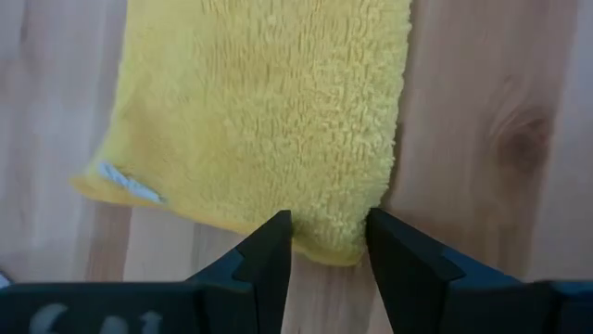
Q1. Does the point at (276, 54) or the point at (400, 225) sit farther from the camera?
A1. point at (276, 54)

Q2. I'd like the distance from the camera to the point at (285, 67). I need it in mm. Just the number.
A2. 120

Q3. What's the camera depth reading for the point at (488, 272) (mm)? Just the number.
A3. 61

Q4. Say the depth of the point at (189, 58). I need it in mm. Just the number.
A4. 138

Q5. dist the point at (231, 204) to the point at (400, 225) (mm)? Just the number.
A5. 74

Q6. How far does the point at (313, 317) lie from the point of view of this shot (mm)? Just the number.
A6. 123

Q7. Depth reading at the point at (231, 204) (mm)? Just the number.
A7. 133

